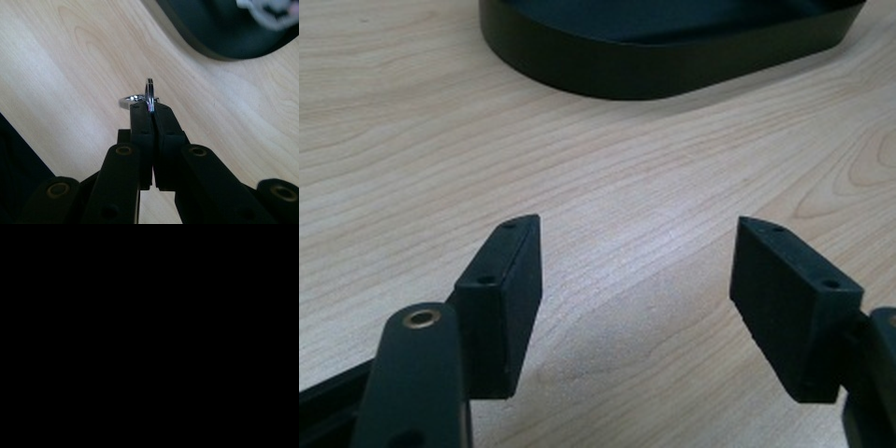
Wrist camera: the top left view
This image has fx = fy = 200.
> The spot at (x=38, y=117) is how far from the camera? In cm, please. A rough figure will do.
24 cm.
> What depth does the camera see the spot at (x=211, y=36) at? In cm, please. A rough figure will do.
24 cm.
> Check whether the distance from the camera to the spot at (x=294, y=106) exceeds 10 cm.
Yes.
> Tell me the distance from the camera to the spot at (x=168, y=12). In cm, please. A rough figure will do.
22 cm.
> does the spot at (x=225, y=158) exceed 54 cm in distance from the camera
No.
